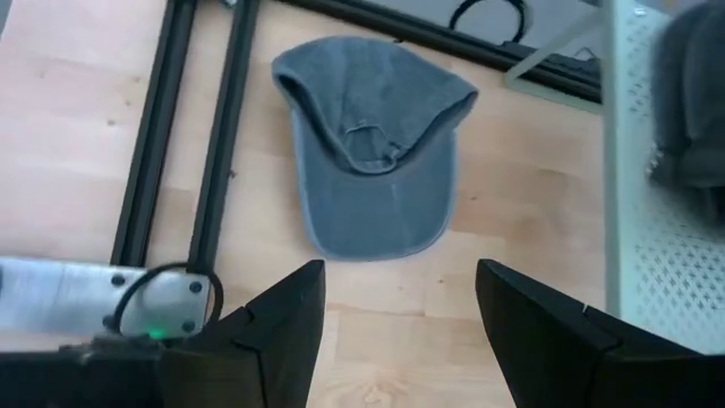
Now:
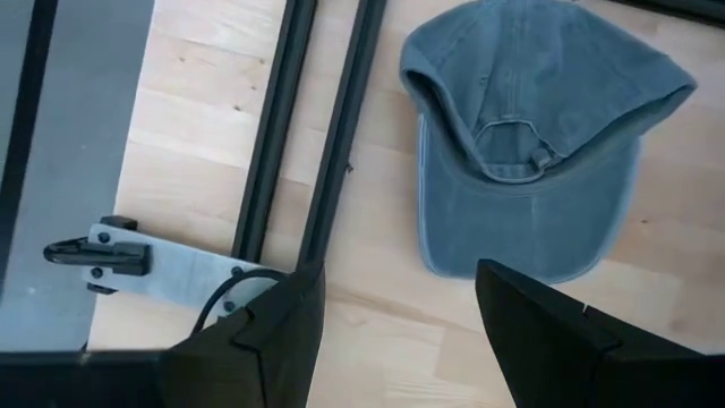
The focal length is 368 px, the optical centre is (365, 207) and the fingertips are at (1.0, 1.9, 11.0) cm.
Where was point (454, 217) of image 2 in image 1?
[334, 206]
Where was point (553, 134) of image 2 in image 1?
[397, 134]
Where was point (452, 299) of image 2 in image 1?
[342, 283]
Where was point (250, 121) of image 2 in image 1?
[126, 135]
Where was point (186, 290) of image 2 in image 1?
[51, 311]
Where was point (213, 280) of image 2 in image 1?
[88, 294]
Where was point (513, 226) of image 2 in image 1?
[381, 208]
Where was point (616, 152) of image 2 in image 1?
[442, 143]
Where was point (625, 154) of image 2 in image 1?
[448, 143]
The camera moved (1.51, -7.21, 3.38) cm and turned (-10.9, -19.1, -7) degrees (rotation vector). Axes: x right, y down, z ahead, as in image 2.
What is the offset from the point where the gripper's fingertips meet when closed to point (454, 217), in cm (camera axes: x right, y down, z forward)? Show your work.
Match in image 1: (334, 206)
Lens distortion: small
With the camera's turn undone = (334, 206) rotated by (10.9, 19.1, 7) degrees = (464, 137)
Disparity in y = 137 - 217 = -80 px
Pixels from centre = 137 - 207 = -70 px
Depth = (focal length * move down - pixels from centre * move ahead) / disparity = (368 * (-7.21) - (-70) * 3.38) / (-80) = (-2653.28 - (-236.6)) / (-80) = -2416.68 / (-80) = 30.2 cm
Right of the camera = (x - centre x) * depth / focal length = (454 - 365) * 30.2 / 368 = 7.3 cm
Down from the camera = (y - centre y) * depth / focal length = (217 - 207) * 30.2 / 368 = 0.8 cm
Offset = (right, down, depth) - fingertips = (7.3, 0.8, 30.2) - (1.0, 1.9, 11.0) = (6.3, -1.1, 19.2) cm
Between the fingers? no
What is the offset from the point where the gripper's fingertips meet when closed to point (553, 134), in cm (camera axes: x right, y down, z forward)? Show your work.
Match in image 1: (397, 134)
Lens distortion: small
With the camera's turn undone = (397, 134) rotated by (10.9, 19.1, 7) degrees = (551, 59)
Disparity in y = 59 - 134 = -75 px
Pixels from centre = 59 - 207 = -148 px
Depth = (focal length * move down - pixels from centre * move ahead) / disparity = (368 * (-7.21) - (-148) * 3.38) / (-75) = (-2653.28 - (-500.24)) / (-75) = -2153.04 / (-75) = 28.7 cm
Right of the camera ~ 14.8 cm
Down from the camera ~ -5.8 cm
Offset = (right, down, depth) - fingertips = (14.8, -5.8, 28.7) - (1.0, 1.9, 11.0) = (13.8, -7.7, 17.7) cm
Between the fingers? no
